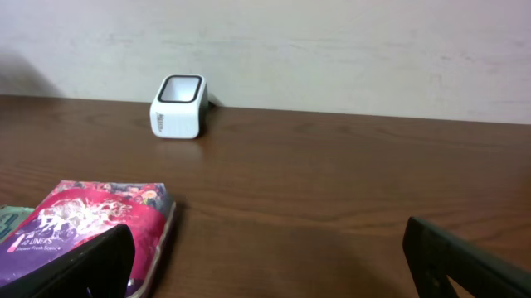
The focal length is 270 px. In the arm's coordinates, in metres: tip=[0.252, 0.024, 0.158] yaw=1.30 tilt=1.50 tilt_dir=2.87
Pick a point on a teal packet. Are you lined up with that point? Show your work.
Teal packet: pixel (13, 214)
Spot straight below the gripper: below the picture
Error right in the picture ≈ -0.264 m
Error up in the picture ≈ 0.143 m
Picture right, in the arm's axes = (cos(yaw), sin(yaw)) = (cos(1.30), sin(1.30)) = (0.267, 0.964)
Picture up, in the arm's axes = (-sin(yaw), cos(yaw)) = (-0.964, 0.267)
Move = error right × picture right + error up × picture up = -0.264 × (0.267, 0.964) + 0.143 × (-0.964, 0.267) = (-0.208, -0.216) m
Goal = tip + move = (0.252, 0.024) + (-0.208, -0.216) = (0.044, -0.192) m
Distance to move = √((-0.208)² + (-0.216)²) = 0.300 m
Lined up (within 0.02 m)? 0.300 ≥ 0.02, so no
